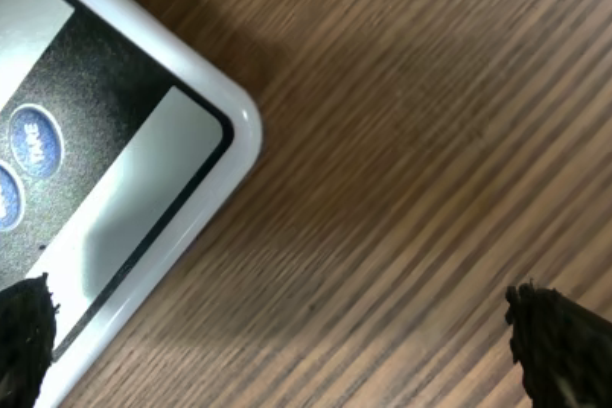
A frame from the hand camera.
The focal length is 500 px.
Please report the left/right offset of the scale @ (35, 140) from the gripper.
[a] right: 5.2cm
[b] left: 5.2cm
b

How far ahead of the fingertips, along the gripper's axis, is the scale @ (35, 140)?
[a] 4.0cm
[b] 1.9cm
b

Vertical misalignment, gripper frame, to the scale @ (35, 140): how much and which way?
[a] up: 2.7cm
[b] down: 2.7cm
a

